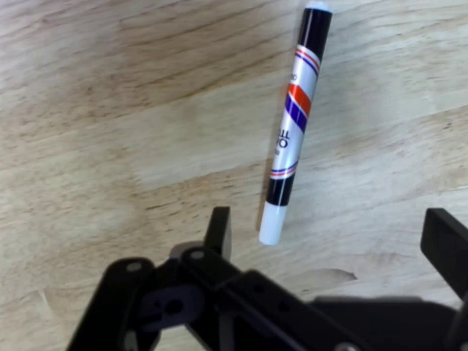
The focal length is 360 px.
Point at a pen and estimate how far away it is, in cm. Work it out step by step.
Location: (317, 13)
Opposite edges: (282, 120), (305, 125)
Size in pixels = √((305 − 282)² + (125 − 120)²) = 24 px
Real size ≈ 1.4 cm
Depth = focal length × real size ÷ size in pixels = 360 × 1.4 ÷ 24 = 21.0 cm
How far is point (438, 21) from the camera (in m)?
0.203
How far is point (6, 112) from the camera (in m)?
0.223
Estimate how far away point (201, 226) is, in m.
0.244
